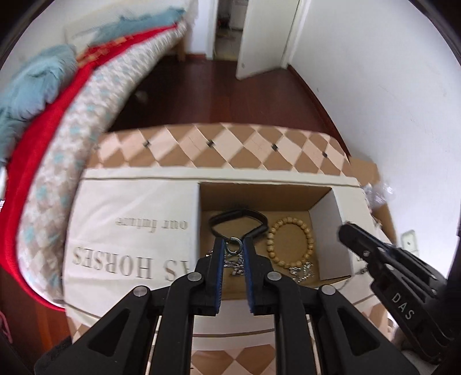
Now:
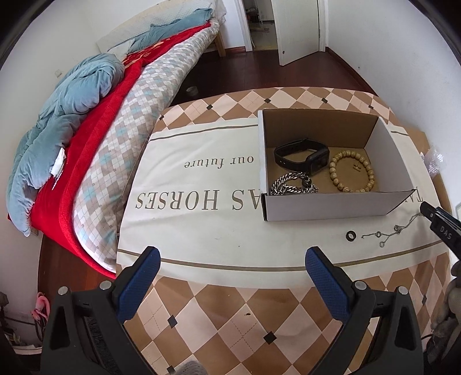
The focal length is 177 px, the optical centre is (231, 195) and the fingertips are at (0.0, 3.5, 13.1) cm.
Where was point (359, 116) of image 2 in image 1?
[309, 189]
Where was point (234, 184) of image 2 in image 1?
[167, 253]
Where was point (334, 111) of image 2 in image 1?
[279, 185]
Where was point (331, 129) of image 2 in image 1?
[274, 199]
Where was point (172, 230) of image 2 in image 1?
[110, 294]
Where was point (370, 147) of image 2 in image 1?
[314, 213]
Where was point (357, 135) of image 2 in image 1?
[303, 202]
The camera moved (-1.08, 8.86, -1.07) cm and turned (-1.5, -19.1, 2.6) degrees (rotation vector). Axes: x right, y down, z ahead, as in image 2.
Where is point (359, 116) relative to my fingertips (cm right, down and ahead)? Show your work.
Match in image 1: (309, 189)
Lens distortion: too large to triangulate
Depth by eye ≈ 17.8 cm
Right of the camera ≈ 17.5 cm
Down from the camera ≈ -10.8 cm
Offset = (right, down, depth) - fingertips = (17.5, -10.8, 17.8) - (0.0, 3.5, 13.1) = (17.5, -14.3, 4.7) cm
Between the fingers? no
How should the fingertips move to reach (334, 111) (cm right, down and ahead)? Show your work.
Match in image 1: (279, 185)
Lens distortion: too large to triangulate
Depth by eye ≈ 18.3 cm
Right of the camera ≈ 13.3 cm
Down from the camera ≈ -10.9 cm
Offset = (right, down, depth) - fingertips = (13.3, -10.9, 18.3) - (0.0, 3.5, 13.1) = (13.3, -14.4, 5.2) cm
Between the fingers? no
